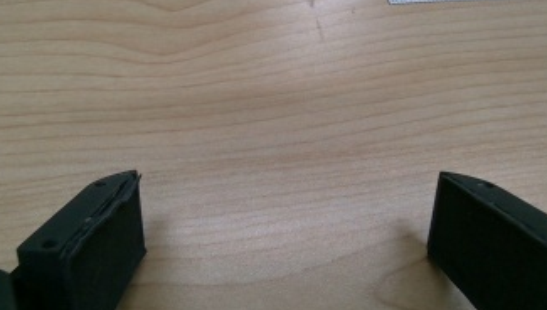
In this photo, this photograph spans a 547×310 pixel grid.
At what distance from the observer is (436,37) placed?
0.150m

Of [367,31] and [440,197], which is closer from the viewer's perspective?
[440,197]

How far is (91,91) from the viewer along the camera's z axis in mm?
128

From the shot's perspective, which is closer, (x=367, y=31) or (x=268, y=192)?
(x=268, y=192)

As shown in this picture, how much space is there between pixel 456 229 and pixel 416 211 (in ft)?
0.097

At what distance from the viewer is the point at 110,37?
0.143 metres

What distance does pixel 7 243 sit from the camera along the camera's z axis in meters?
0.099

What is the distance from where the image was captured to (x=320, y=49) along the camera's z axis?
144mm

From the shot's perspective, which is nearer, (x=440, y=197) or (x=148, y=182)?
(x=440, y=197)

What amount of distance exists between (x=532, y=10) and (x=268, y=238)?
0.149 meters

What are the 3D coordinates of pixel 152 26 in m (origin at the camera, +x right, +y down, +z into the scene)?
(-0.049, -0.052, 0.147)

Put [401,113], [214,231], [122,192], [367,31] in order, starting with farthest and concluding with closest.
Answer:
[367,31] → [401,113] → [214,231] → [122,192]

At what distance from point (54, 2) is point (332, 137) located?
0.425 feet

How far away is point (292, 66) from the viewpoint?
0.139 meters

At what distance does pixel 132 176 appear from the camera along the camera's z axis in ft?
0.279

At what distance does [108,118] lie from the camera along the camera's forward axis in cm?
12.3

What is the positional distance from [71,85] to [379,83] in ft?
0.368

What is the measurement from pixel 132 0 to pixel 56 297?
133 millimetres

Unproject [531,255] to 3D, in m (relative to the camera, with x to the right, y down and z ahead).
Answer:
(0.044, 0.017, 0.064)

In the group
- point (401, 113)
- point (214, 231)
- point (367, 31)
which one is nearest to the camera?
point (214, 231)

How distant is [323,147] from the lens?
121mm

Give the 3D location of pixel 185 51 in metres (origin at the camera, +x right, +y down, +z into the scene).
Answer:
(-0.034, -0.040, 0.141)
